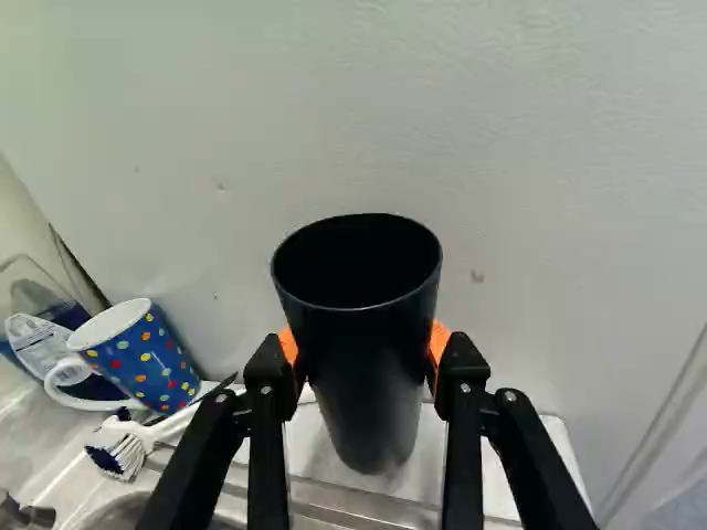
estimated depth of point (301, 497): 24.0 cm
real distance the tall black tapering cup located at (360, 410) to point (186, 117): 23.9 cm
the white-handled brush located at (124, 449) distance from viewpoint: 27.4 cm
